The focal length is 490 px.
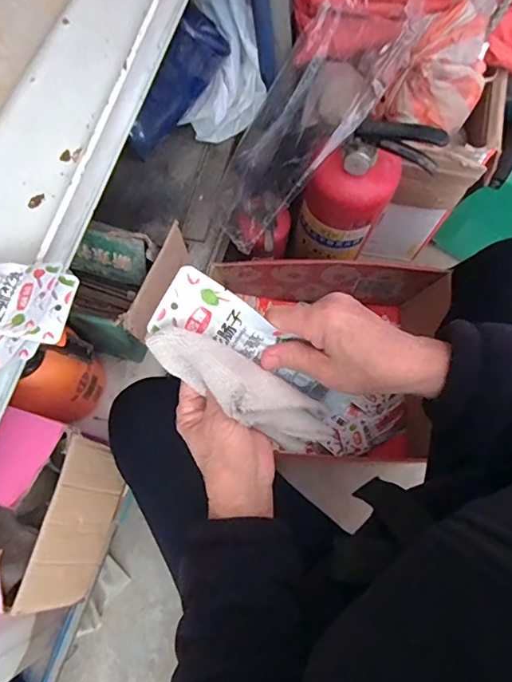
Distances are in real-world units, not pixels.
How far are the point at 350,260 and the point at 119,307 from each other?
0.382 m

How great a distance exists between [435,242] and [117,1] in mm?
752

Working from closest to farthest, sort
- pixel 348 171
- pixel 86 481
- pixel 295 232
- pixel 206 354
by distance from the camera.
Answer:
pixel 206 354 < pixel 86 481 < pixel 348 171 < pixel 295 232

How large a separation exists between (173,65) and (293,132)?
7.82 inches

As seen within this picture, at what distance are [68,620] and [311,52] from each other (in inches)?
36.02

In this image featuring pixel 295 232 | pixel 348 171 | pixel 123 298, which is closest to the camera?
pixel 348 171

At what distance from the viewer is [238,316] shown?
14.01 inches

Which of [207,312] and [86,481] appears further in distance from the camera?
[86,481]

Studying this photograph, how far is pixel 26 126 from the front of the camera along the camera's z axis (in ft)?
1.648

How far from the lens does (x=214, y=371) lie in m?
0.323

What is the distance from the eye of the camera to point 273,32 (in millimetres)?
764

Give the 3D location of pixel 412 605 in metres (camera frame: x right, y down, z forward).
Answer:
(0.079, 0.134, 0.234)

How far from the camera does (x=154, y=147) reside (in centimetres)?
80.8

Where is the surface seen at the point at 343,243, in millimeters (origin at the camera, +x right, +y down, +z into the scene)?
(135, -147, 786)

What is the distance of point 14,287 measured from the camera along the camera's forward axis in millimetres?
408

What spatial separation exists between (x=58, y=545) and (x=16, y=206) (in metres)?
0.361

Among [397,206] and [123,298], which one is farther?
[397,206]

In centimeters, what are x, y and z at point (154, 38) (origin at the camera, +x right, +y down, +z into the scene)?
(-10.8, -31.2, 54.1)

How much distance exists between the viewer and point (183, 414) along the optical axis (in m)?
0.377

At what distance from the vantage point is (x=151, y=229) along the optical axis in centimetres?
80.3

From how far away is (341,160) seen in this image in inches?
26.50

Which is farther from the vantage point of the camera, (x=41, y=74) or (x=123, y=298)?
(x=123, y=298)

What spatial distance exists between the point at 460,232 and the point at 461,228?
12mm
